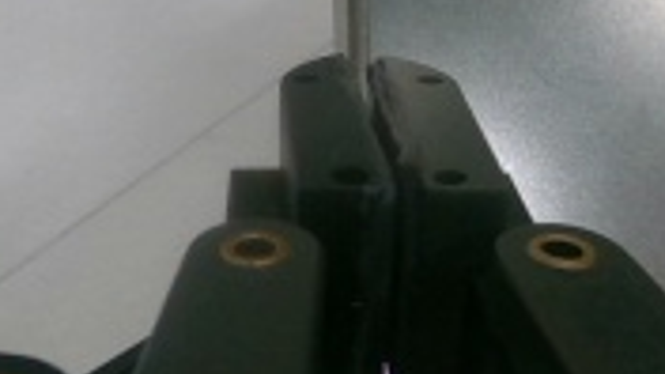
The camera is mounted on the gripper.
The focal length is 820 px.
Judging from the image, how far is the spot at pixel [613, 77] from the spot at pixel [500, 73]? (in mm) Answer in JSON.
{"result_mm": 22}
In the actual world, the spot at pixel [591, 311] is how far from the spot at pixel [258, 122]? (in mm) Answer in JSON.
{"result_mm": 174}
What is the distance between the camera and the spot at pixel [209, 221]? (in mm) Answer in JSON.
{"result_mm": 212}
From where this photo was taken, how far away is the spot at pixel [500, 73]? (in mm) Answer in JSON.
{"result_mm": 155}
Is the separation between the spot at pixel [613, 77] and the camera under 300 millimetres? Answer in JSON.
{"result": true}
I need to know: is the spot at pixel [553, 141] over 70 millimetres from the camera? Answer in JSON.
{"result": true}
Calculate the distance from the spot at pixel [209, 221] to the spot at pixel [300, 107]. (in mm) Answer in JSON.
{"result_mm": 112}
